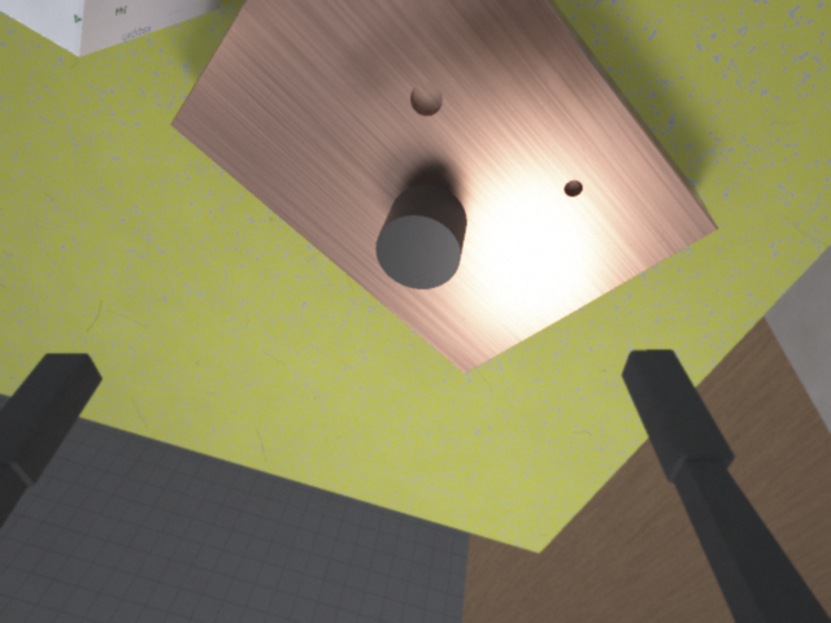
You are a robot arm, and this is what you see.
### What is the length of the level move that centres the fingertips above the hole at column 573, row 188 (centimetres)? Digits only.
4.7

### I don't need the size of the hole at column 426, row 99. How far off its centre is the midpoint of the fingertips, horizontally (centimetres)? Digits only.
2.2

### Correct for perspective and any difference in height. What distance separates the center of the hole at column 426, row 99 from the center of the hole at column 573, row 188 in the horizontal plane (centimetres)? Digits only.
5.6

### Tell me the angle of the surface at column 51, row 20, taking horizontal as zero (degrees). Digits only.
0

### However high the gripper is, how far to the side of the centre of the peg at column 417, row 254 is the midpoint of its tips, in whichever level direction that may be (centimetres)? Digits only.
2.1

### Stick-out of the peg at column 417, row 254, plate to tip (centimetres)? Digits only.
2.3

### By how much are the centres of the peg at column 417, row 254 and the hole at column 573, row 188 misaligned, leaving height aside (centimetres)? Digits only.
5.1

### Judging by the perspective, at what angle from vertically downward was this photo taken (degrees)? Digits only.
40

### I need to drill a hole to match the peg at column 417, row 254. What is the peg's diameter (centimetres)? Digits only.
2.8

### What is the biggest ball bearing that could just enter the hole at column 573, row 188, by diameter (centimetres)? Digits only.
0.6

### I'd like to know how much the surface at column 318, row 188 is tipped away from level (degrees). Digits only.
0

